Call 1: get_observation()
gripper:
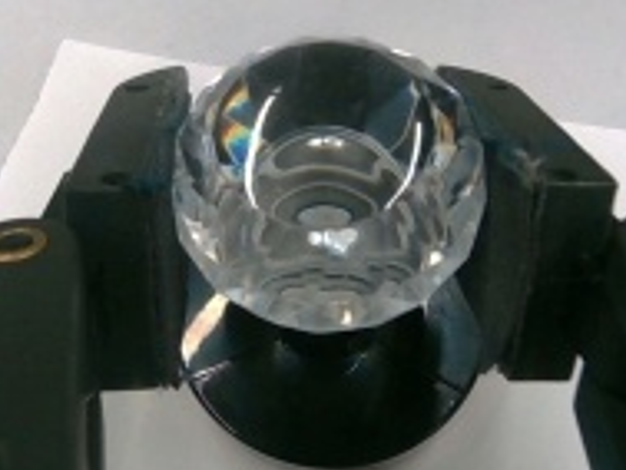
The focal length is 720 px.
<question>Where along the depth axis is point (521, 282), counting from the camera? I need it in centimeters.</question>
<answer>7.9</answer>
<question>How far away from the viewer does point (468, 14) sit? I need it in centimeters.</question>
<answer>16.3</answer>
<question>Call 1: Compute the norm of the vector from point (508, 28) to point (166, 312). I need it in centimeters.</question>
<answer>11.4</answer>
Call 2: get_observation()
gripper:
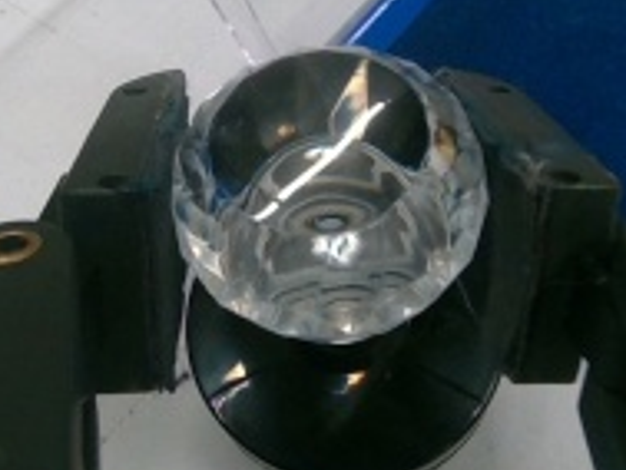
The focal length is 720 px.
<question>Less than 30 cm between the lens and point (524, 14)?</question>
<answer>yes</answer>
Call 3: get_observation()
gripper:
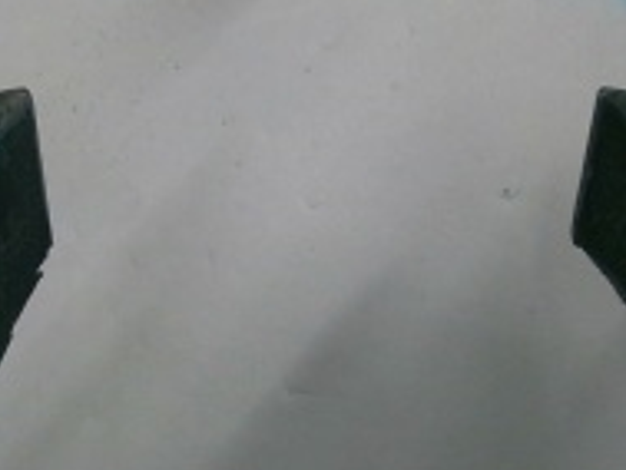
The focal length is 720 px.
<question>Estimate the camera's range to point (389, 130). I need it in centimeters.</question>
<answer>14.3</answer>
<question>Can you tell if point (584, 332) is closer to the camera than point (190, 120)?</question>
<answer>yes</answer>
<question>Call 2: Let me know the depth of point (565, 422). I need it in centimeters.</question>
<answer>13.1</answer>
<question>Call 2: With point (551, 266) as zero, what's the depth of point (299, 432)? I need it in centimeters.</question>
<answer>2.2</answer>
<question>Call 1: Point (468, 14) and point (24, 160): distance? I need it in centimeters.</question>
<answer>10.4</answer>
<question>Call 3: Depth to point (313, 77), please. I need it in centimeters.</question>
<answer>15.4</answer>
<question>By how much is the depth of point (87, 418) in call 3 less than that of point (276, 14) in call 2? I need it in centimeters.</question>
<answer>4.0</answer>
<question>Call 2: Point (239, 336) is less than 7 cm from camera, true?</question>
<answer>no</answer>
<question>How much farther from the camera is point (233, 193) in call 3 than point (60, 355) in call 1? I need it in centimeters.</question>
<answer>8.5</answer>
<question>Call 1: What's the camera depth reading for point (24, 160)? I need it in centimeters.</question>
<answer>14.8</answer>
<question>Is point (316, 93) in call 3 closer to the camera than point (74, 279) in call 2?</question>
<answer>no</answer>
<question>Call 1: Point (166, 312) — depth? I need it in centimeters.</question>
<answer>8.4</answer>
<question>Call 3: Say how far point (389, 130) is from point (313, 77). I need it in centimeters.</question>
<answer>2.3</answer>
